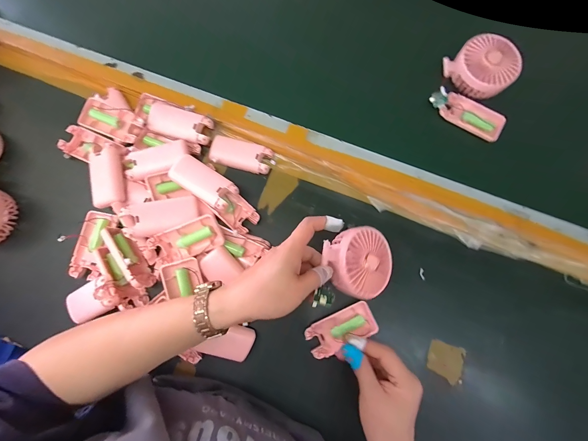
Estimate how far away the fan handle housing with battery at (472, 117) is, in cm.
41.2
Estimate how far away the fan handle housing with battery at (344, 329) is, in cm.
35.9
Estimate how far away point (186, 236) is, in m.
0.34
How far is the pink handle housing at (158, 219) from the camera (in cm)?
35.4
